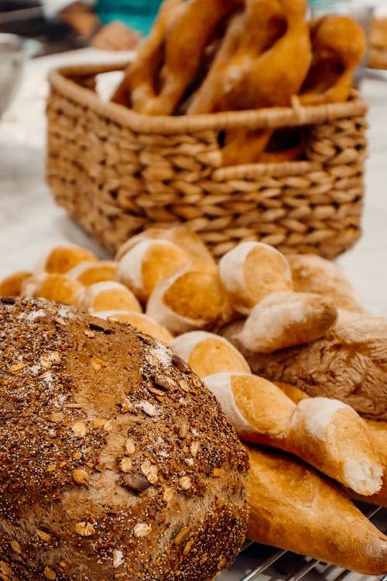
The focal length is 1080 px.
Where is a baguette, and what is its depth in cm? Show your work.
Location: (302, 428)
Endpoints: (204, 378), (382, 469)
Size in pixels = sqrt((382 - 204)^2 + (469 - 378)^2) = 200 px
Actual size: about 15.2 cm
Distance from the camera = focal length * actual size / size in pixels = 1080 * 15.2 / 200 = 82.1 cm
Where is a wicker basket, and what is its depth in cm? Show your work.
Location: (193, 179)
Endpoints: (47, 151), (361, 193)
Size in pixels = sqrt((361 - 47)^2 + (193 - 151)^2) = 317 px
Actual size: about 35.5 cm
Distance from the camera = focal length * actual size / size in pixels = 1080 * 35.5 / 317 = 120.9 cm
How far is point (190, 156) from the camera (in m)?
1.162
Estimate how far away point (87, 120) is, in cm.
127.7
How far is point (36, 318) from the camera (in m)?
0.812
